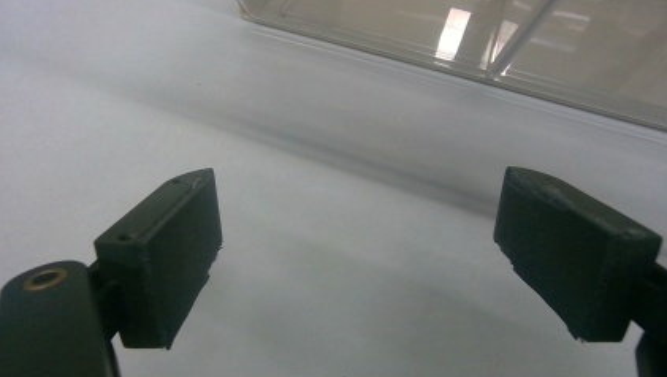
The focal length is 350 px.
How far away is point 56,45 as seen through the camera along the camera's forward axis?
178mm

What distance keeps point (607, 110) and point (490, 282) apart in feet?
0.367

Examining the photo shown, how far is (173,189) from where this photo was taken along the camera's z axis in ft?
0.272

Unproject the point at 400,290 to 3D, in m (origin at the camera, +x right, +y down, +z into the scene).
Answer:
(0.024, 0.037, 0.124)

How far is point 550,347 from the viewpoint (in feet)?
0.380

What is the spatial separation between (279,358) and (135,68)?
6.02 inches

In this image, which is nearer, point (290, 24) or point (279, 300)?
point (279, 300)

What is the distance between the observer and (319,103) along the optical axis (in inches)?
6.42

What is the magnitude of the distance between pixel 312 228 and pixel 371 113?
2.49 inches

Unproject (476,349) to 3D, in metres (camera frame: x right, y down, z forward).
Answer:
(0.048, 0.054, 0.115)

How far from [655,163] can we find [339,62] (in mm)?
151

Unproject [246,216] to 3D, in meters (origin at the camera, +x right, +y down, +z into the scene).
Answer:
(-0.034, 0.011, 0.136)

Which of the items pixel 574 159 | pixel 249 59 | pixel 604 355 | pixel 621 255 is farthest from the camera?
pixel 249 59

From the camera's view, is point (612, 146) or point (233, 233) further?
point (612, 146)

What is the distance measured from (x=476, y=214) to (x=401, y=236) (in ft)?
0.107

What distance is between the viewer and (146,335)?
6.7 centimetres

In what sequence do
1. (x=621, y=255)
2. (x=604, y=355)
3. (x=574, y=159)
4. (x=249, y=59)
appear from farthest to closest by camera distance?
(x=249, y=59) > (x=574, y=159) > (x=604, y=355) > (x=621, y=255)

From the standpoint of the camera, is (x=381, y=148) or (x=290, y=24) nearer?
(x=381, y=148)

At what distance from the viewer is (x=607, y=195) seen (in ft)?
0.469

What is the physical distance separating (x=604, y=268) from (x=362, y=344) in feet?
0.246

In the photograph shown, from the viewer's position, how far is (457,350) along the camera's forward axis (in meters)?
0.115

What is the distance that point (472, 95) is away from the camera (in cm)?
16.8

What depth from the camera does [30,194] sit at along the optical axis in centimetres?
13.8
